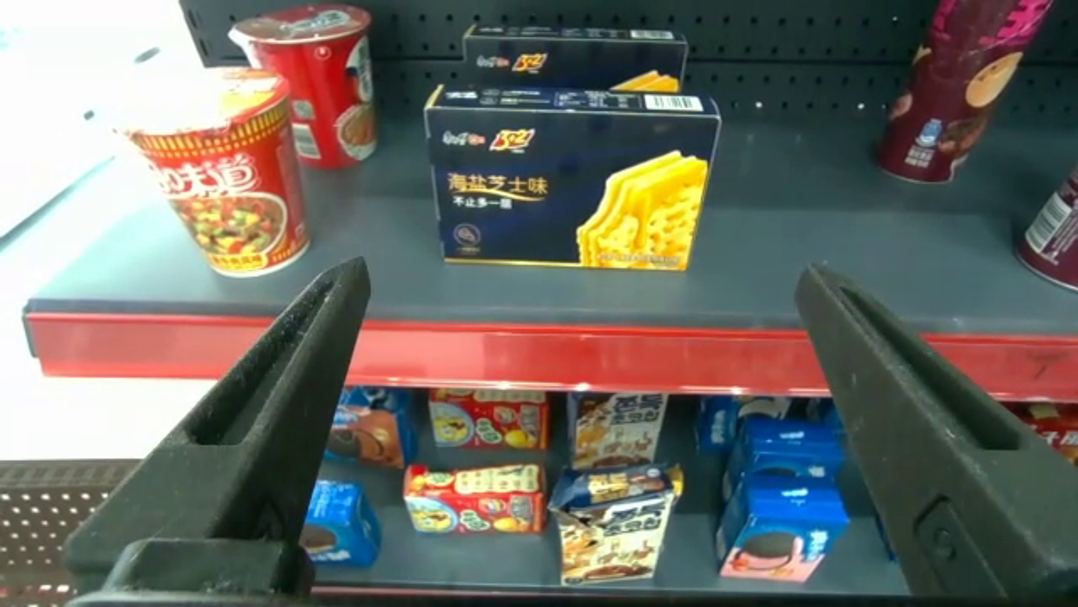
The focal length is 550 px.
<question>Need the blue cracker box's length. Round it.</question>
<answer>Approximately 0.15m.</answer>
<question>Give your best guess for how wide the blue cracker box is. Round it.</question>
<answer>Approximately 0.10m.</answer>
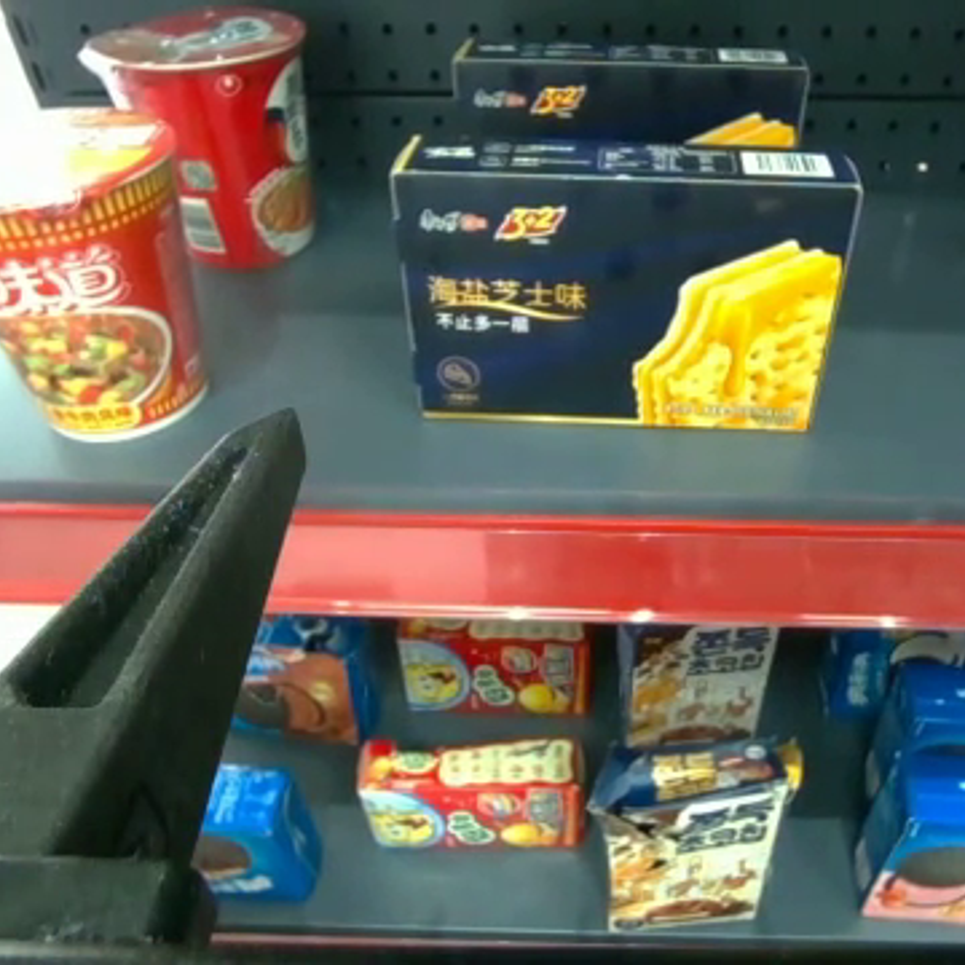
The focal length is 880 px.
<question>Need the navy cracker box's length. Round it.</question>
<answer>Approximately 0.15m.</answer>
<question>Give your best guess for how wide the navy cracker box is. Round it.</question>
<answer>Approximately 0.10m.</answer>
